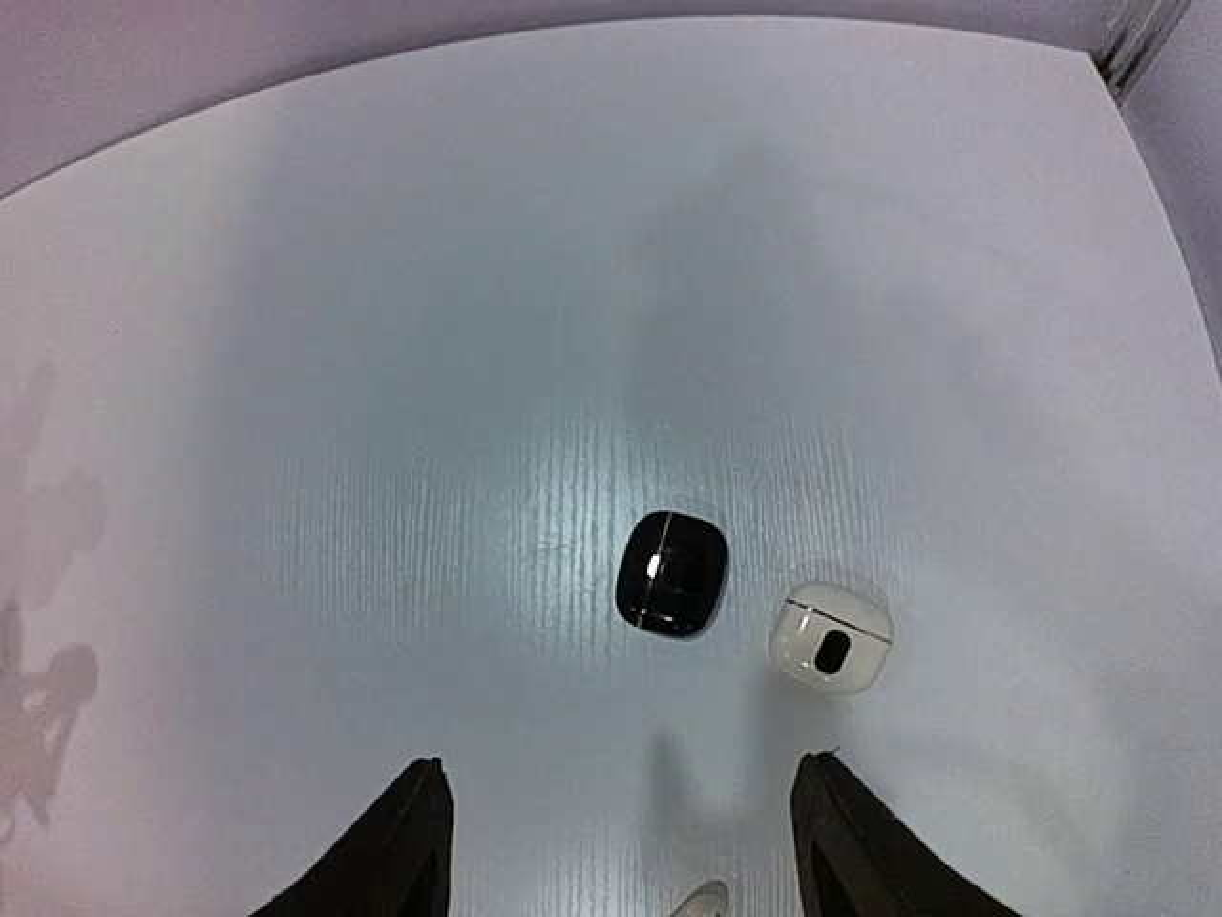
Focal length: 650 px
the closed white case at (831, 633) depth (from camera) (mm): 259
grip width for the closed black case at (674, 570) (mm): 45
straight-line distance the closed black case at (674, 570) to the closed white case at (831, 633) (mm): 73
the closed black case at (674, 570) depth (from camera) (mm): 273
